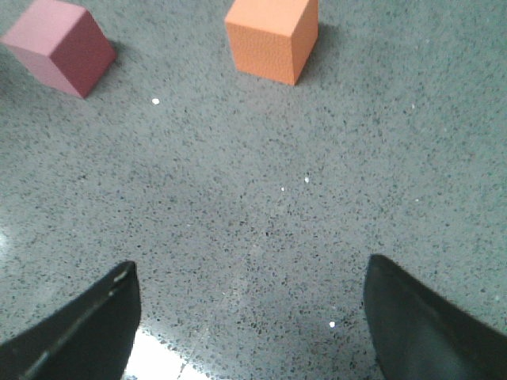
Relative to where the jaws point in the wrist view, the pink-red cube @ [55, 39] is 7 cm up.
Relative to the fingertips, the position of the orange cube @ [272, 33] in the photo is higher.
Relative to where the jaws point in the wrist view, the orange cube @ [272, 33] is 7 cm up.
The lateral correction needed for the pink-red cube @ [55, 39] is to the left.
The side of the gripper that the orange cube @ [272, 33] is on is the right.
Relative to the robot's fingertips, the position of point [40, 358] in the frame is lower.
